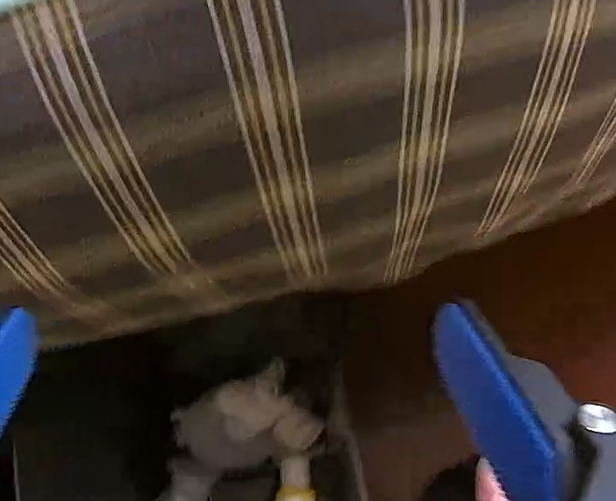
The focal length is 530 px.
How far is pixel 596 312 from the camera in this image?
49.1 cm

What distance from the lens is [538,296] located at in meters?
0.49

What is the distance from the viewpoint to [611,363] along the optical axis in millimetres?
474

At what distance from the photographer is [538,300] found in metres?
0.49

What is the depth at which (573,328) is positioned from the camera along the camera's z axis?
0.48m
